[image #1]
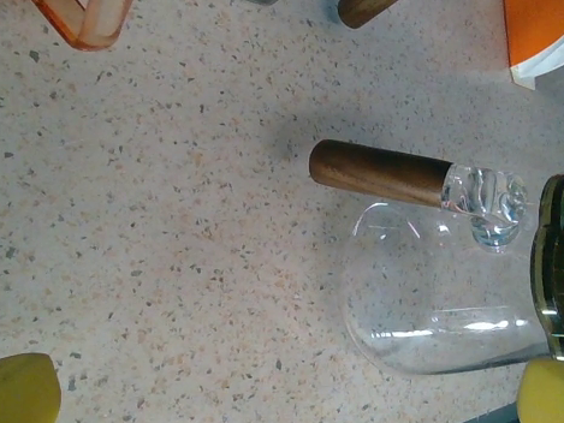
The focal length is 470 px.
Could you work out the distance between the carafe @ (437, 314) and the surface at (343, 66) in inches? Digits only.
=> 7.2
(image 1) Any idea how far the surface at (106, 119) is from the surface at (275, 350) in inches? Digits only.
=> 5.3
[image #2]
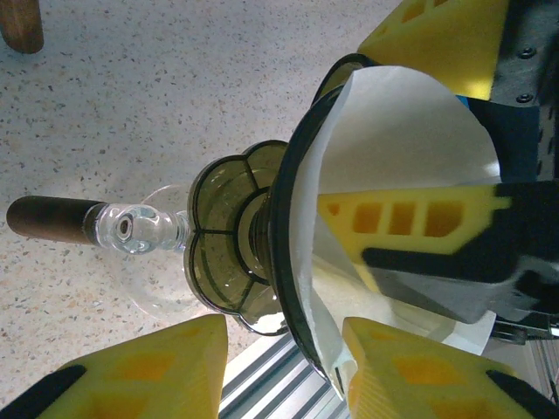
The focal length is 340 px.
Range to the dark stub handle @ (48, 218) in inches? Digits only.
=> 6.1
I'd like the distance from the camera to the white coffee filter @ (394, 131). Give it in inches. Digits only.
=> 4.4
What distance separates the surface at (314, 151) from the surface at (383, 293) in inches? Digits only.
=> 2.3
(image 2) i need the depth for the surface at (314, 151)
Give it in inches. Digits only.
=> 3.4
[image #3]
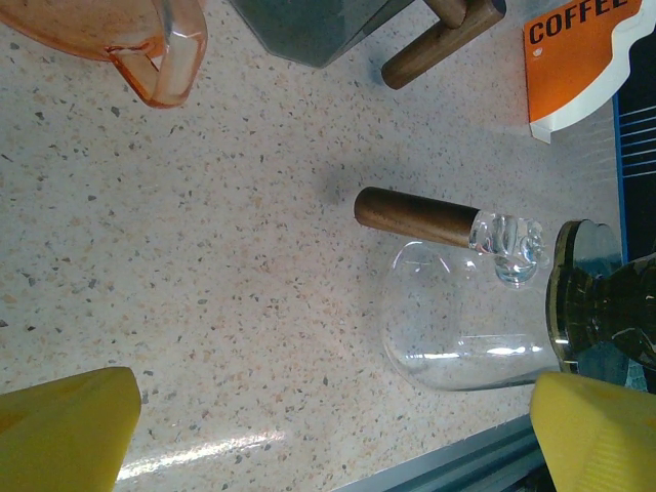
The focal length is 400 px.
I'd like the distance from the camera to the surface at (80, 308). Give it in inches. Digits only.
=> 6.2
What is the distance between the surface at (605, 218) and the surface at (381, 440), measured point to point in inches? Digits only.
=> 20.4
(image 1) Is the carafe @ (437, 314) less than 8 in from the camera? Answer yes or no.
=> no
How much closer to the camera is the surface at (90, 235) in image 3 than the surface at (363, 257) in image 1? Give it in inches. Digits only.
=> 4.9
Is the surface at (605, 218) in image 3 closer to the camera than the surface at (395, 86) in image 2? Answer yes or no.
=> no
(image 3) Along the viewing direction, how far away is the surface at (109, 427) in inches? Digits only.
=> 3.3
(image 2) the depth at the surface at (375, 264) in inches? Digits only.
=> 3.7
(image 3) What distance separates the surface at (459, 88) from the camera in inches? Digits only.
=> 13.8
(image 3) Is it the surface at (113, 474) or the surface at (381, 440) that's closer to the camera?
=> surface at (113, 474)
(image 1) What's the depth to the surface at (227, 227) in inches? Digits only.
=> 8.8
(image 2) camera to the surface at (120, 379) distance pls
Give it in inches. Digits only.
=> 2.4
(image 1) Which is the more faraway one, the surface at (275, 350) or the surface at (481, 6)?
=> surface at (481, 6)
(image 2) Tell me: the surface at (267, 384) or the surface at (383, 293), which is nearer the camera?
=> surface at (383, 293)
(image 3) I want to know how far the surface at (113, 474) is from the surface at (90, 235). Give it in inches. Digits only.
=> 4.2
